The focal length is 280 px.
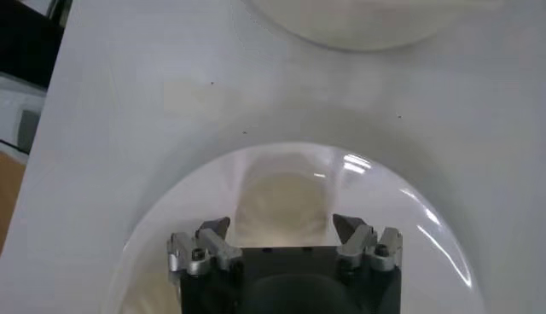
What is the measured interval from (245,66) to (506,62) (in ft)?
0.891

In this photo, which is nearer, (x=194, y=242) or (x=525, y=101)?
(x=194, y=242)

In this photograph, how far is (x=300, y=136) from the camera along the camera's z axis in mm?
278

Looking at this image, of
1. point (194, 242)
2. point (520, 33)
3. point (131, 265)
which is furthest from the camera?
point (520, 33)

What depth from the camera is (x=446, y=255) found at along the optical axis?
24.5 cm

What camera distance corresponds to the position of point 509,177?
0.902 ft

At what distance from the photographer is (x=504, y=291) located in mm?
261

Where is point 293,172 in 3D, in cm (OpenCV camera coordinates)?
(1.6, 1.0, 25.3)

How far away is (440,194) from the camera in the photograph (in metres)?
0.271

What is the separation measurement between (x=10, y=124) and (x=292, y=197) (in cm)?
94.1

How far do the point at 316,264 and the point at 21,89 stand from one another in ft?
3.321

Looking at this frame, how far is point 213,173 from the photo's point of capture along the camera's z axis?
0.246 meters

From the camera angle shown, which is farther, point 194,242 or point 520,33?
point 520,33

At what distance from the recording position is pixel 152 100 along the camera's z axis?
0.280m

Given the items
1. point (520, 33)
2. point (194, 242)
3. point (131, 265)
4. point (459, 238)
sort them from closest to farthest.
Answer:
1. point (194, 242)
2. point (131, 265)
3. point (459, 238)
4. point (520, 33)

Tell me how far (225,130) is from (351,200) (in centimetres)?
13.8

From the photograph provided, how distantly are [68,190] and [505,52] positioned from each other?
1.521ft

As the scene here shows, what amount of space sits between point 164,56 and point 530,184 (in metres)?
0.387

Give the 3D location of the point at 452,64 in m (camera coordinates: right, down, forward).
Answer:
(0.185, -0.101, 0.289)

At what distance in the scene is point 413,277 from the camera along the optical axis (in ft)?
0.829

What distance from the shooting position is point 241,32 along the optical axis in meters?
0.290

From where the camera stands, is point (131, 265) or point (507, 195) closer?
point (131, 265)

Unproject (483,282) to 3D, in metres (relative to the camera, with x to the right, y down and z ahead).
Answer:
(0.196, 0.114, 0.262)
